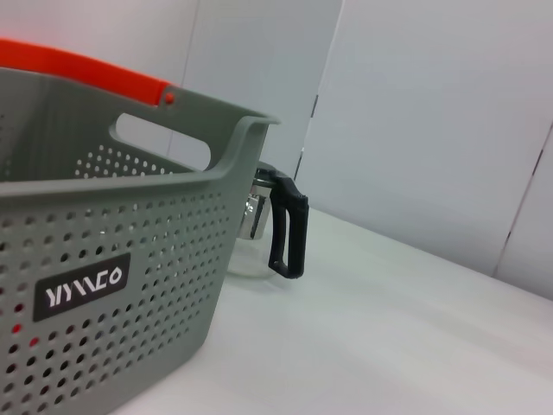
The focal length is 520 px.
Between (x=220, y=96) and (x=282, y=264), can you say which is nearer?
(x=282, y=264)

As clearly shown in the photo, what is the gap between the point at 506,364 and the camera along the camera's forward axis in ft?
1.847

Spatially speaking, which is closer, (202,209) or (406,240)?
(202,209)

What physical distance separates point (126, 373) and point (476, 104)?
731 mm

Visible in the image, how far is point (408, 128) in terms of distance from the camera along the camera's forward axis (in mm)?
911

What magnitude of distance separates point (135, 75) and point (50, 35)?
93 mm

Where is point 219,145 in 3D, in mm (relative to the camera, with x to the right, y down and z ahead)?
(-42, -53, 433)

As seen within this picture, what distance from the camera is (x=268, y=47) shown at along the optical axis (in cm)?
78.9

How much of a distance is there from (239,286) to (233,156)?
26.2 centimetres

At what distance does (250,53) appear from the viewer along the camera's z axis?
29.78 inches

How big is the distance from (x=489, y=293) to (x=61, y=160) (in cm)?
60.8

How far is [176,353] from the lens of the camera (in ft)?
1.241

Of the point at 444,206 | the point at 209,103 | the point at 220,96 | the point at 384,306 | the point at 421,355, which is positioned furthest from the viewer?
the point at 444,206

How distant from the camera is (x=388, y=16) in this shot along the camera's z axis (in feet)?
2.961

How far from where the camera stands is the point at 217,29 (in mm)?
679

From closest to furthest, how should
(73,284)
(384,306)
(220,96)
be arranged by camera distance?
(73,284) → (384,306) → (220,96)

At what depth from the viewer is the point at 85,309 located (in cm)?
27.1

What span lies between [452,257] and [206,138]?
608mm

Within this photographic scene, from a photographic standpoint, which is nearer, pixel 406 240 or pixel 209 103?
pixel 209 103

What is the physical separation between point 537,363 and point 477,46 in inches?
19.87

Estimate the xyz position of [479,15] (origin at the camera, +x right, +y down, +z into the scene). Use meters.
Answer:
(0.329, -0.308, 0.840)

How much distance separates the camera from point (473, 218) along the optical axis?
883 mm

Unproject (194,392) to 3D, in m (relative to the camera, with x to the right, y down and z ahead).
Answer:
(-0.054, 0.129, 0.376)
